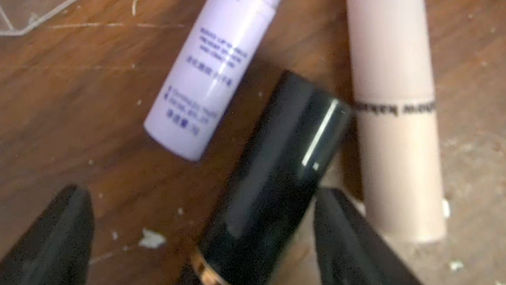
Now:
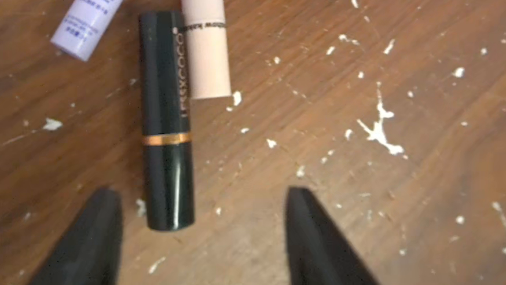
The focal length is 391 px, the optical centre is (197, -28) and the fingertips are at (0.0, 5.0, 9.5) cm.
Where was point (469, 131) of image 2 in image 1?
out of view
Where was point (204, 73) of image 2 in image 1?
[399, 196]
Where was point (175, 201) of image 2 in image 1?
out of view
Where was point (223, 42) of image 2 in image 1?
[433, 139]
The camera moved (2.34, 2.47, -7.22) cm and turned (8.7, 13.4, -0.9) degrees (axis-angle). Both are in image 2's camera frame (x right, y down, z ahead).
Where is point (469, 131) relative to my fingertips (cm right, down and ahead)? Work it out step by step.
Match in image 1: out of view, so can't triangulate
Depth by eye ≈ 20.8 cm
Right of the camera ≈ 14.5 cm
Down from the camera ≈ 7.8 cm
Offset = (right, down, depth) - fingertips = (14.5, 7.8, 20.8) - (0.0, 5.0, 9.5) = (14.5, 2.8, 11.3) cm
Would the fingertips close on that exact spot? no
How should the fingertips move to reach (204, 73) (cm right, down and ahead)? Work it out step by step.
Match in image 1: (399, 196)
Lens distortion: small
Corrected for the turn = (399, 196) rotated by (-8.7, -13.4, 0.9) degrees = (304, 260)
Shift in y = 260 - 73 = 187 px
Pixels from centre = 260 - (-28) = 288 px
Depth = (focal length × move down - pixels from centre × move ahead) / shift = (391 × 2.47 - 288 × (-7.22)) / 187 = (965.77 - (-2079.36)) / 187 = 3045.13 / 187 = 16.3 cm
Right of the camera ≈ 0.3 cm
Down from the camera ≈ 3.9 cm
Offset = (right, down, depth) - fingertips = (0.3, 3.9, 16.3) - (0.0, 5.0, 9.5) = (0.3, -1.1, 6.8) cm
Would the fingertips close on that exact spot? no
